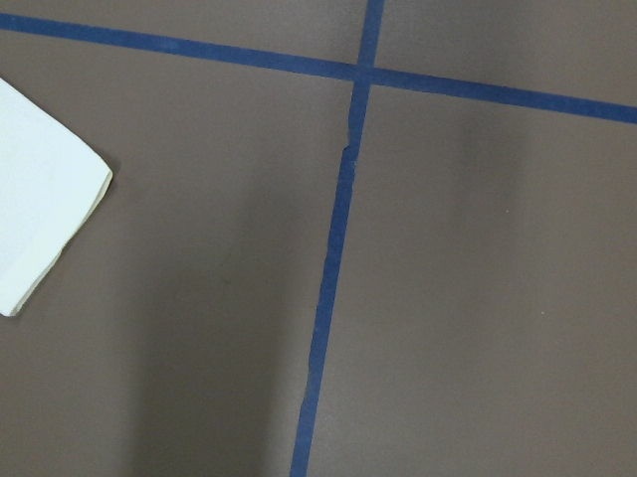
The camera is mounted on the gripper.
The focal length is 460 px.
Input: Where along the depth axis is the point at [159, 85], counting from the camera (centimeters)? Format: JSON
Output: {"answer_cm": 28.5}
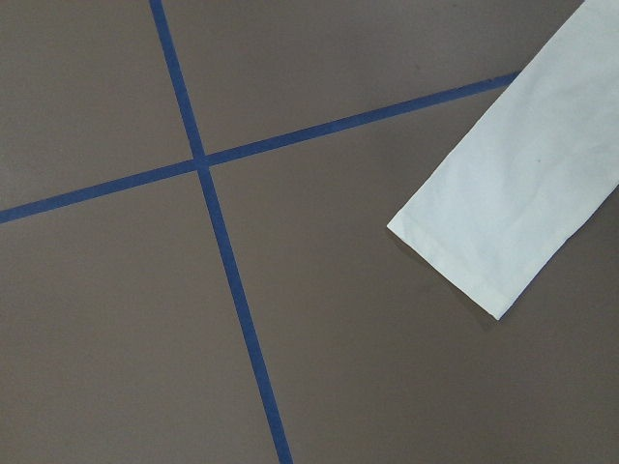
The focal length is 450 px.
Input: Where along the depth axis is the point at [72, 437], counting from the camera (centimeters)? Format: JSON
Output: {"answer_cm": 34.4}
